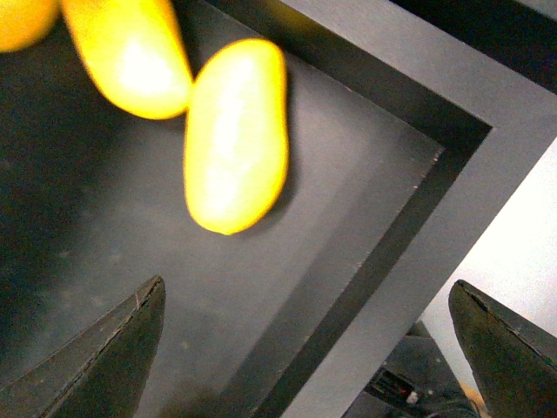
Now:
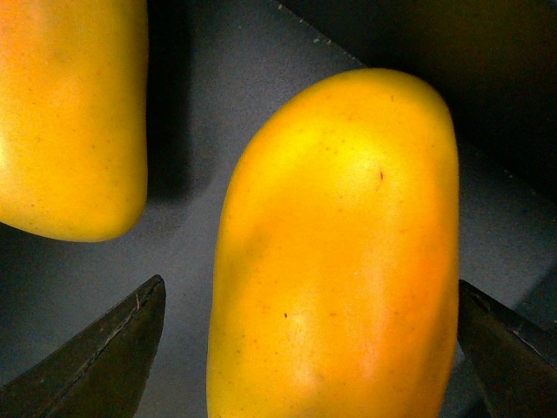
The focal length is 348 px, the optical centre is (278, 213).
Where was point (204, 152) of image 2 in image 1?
hidden
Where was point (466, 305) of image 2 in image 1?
on the gripper
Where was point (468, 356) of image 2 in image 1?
on the gripper
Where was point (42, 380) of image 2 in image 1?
on the gripper
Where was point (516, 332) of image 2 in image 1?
on the gripper
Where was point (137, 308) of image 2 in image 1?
on the gripper
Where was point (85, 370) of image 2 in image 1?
on the gripper
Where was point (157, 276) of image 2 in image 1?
on the gripper
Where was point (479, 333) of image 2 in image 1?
on the gripper
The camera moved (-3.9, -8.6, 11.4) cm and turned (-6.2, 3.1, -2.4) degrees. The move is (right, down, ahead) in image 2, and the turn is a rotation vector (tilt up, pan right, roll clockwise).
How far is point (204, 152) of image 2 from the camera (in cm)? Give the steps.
Match in image 1: hidden, so can't triangulate
Depth by eye ≈ 12.7 cm
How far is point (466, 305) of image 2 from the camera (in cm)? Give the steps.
Match in image 1: it moves with the camera, so can't triangulate
Depth by eye ≈ 9.3 cm
